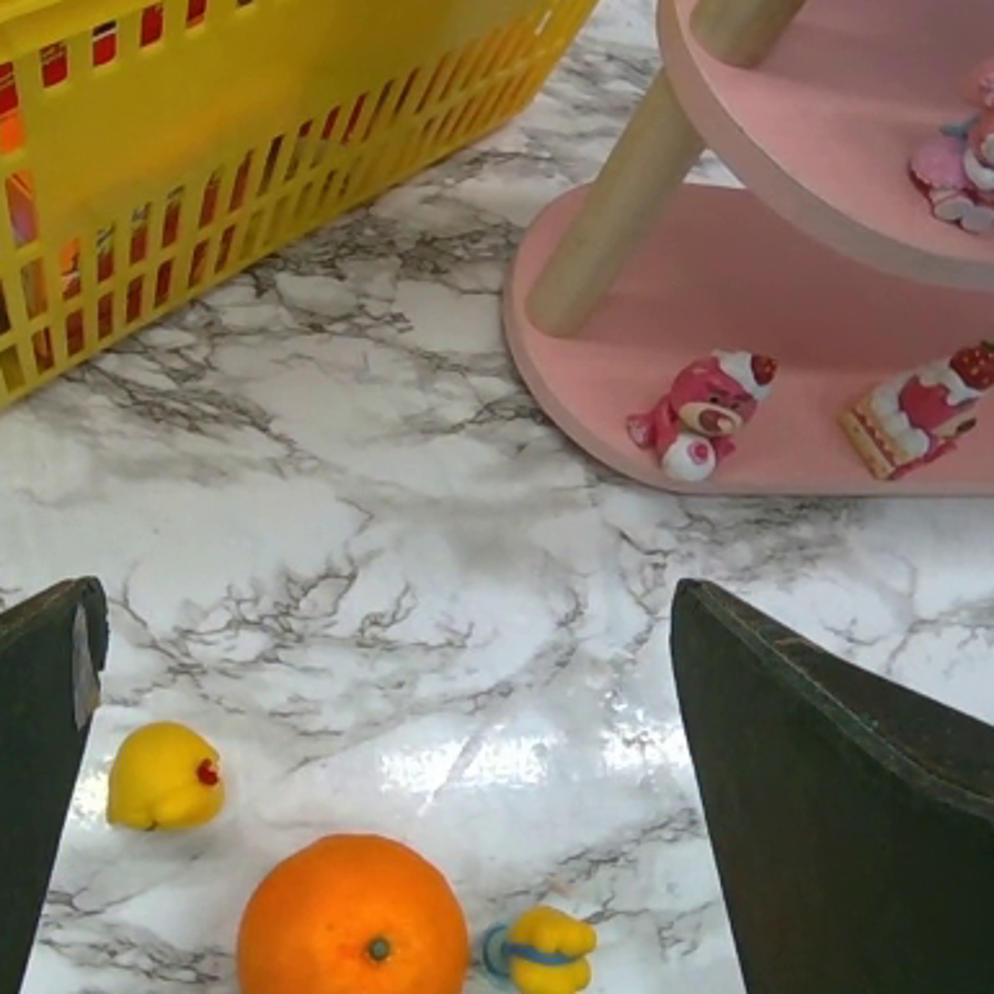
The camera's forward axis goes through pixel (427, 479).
<question>How is the orange ball positioned relative to the camera? Give its x, y, z in centimetres, where the axes are x forward, y right, z up.</question>
<answer>30.8, -2.2, -14.3</answer>
<question>The camera defines the axes x forward, y right, z up. What's the position of the yellow toy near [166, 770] relative to it in centimetres?</question>
<answer>33.0, -8.6, -9.5</answer>
